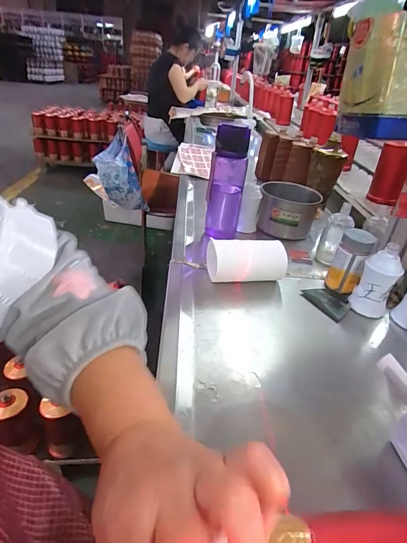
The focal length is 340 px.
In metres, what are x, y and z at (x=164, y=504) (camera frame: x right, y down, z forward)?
(-0.018, 0.106, 0.155)

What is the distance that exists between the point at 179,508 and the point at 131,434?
0.07 metres

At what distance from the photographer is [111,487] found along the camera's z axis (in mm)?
178

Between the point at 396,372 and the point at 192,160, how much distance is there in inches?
38.33

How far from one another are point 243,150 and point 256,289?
0.855ft

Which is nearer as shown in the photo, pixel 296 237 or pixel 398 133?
pixel 398 133

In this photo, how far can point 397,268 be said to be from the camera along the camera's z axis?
51.4 cm

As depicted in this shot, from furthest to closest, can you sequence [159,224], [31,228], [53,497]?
[159,224]
[53,497]
[31,228]

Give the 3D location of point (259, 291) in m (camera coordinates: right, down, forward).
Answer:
(0.098, 0.034, 0.590)

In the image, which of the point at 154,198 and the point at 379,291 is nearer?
the point at 379,291

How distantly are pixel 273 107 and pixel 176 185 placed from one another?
1.49m

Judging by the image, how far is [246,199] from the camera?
0.74 metres

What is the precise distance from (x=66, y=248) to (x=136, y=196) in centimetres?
116.9

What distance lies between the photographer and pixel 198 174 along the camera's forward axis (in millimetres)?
1099

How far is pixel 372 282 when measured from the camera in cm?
53.6

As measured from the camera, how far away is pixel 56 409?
80.8 centimetres

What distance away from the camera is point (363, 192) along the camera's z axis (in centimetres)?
99.8

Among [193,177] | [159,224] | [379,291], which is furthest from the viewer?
[159,224]

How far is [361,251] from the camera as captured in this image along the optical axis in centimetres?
56.3

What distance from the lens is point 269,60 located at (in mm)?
1892

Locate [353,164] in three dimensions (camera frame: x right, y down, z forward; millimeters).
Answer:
(571, -408, 1293)

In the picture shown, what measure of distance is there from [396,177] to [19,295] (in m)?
1.01

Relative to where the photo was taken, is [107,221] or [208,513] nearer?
[208,513]
